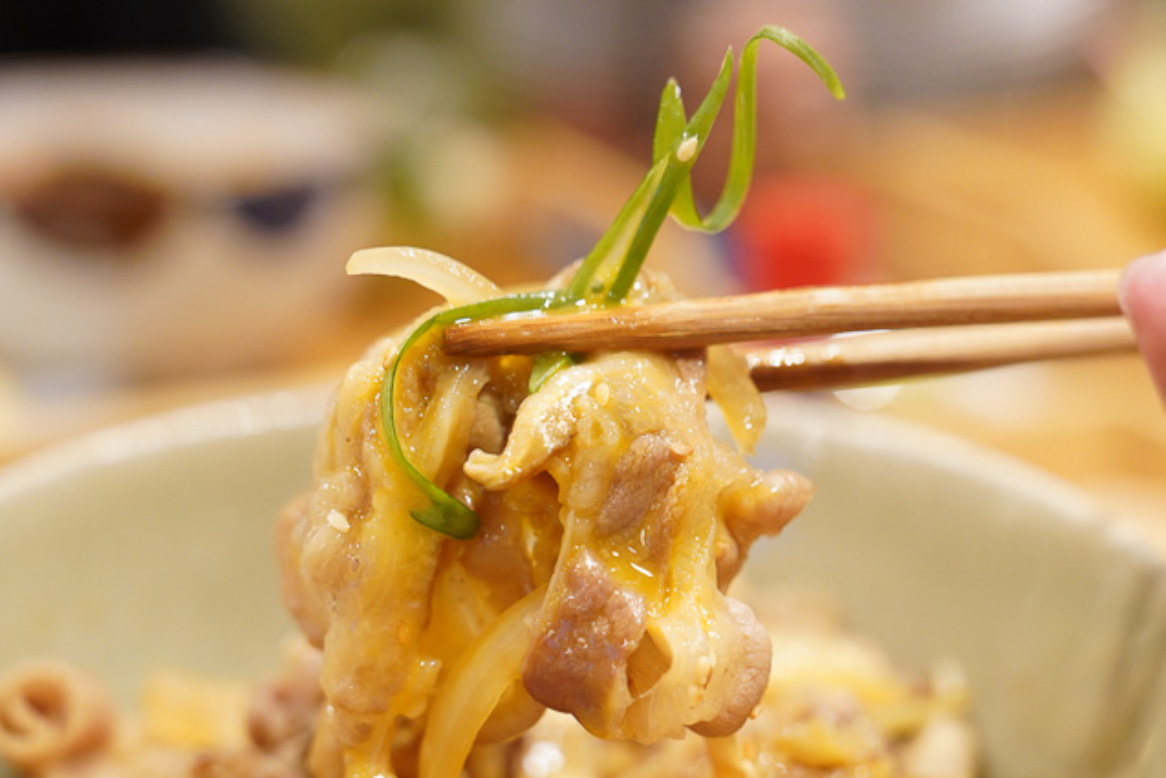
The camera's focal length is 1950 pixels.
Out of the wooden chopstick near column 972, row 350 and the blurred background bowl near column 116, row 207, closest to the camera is the wooden chopstick.
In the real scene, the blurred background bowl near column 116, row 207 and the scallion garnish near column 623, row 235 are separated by 8.8 inches, point to point.
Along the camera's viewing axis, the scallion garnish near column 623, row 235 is 7.4 inches out.
